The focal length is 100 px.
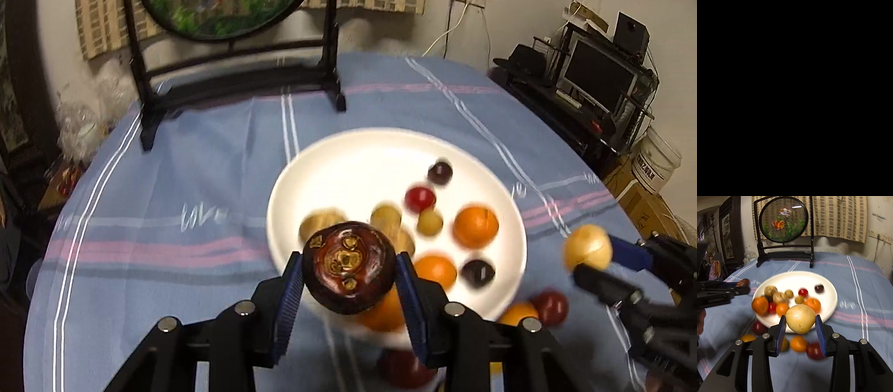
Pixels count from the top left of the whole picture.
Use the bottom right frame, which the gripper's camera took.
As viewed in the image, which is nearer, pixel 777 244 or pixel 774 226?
pixel 774 226

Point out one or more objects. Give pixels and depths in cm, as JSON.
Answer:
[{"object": "pale yellow fruit", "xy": [800, 318], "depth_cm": 10.4}]

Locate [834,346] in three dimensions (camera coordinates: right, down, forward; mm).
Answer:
(31, 42, 63)

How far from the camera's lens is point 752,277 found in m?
0.46

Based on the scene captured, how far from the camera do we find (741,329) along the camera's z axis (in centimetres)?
23.1

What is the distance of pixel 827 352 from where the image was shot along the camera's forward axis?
6.0 centimetres

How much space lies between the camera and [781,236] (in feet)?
1.58

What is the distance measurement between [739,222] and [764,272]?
1444 mm

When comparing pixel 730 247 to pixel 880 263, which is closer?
pixel 880 263

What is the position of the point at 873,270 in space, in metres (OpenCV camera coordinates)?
(0.434, -0.130, 0.383)

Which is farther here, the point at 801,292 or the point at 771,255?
the point at 771,255

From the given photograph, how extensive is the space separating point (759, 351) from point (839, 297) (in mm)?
288

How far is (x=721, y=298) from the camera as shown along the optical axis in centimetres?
11.3

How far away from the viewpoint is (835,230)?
768 millimetres

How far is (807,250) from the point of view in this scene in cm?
107.7

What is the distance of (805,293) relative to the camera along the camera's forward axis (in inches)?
11.17

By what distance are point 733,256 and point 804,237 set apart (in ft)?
4.05

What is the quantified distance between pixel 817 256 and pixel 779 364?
0.60m
